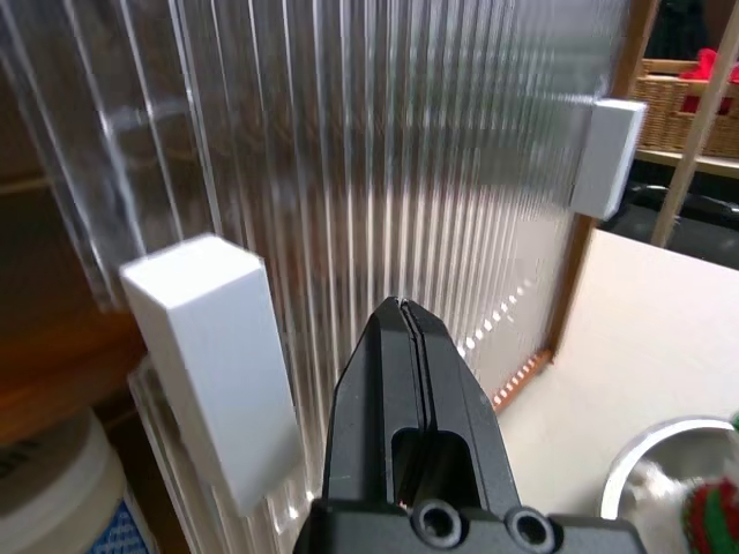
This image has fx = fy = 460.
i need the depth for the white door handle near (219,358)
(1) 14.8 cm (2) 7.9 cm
(2)
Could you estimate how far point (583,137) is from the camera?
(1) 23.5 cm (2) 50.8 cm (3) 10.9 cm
(1)
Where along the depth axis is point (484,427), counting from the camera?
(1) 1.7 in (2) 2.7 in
(2)
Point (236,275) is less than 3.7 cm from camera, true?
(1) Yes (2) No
(2)
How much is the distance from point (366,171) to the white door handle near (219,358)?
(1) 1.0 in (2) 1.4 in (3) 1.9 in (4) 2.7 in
(4)
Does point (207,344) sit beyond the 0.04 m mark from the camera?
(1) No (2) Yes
(2)
